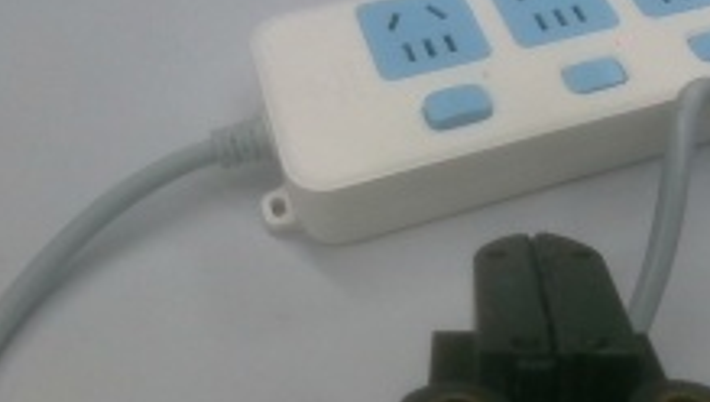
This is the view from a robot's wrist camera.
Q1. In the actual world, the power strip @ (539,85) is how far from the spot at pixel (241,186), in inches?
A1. Roughly 3.8 in.

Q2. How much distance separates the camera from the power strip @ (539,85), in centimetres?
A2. Roughly 19.9 cm.

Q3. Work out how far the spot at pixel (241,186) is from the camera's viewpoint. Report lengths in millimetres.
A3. Roughly 227 mm.

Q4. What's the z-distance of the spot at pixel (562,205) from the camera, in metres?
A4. Roughly 0.210 m.

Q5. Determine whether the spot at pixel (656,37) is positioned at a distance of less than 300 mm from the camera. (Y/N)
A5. Y.

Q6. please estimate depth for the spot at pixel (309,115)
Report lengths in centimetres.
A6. Roughly 20.2 cm.

